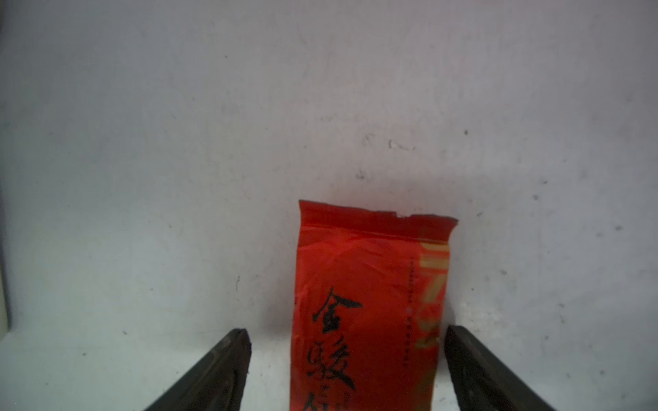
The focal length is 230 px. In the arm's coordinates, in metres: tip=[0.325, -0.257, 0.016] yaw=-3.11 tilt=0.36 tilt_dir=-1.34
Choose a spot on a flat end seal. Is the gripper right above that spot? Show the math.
Flat end seal: at (374, 220)
Where the gripper would land: (339, 336)
Offset right in the image ≈ 0.013 m
Offset up in the image ≈ 0.047 m
Image right, in the arm's axes = (cos(yaw), sin(yaw)) = (cos(-3.11), sin(-3.11)) = (-1.000, -0.032)
Image up, in the arm's axes = (-sin(yaw), cos(yaw)) = (0.032, -1.000)
Move = offset right × image right + offset up × image up = 0.013 × (-1.000, -0.032) + 0.047 × (0.032, -1.000) = (-0.011, -0.047) m
Target = tip + move = (0.325, -0.257) + (-0.011, -0.047) = (0.314, -0.304) m
Length of the move = √((-0.011)² + (-0.047)²) = 0.048 m
Lined up (within 0.02 m)? 0.048 ≥ 0.02, so no
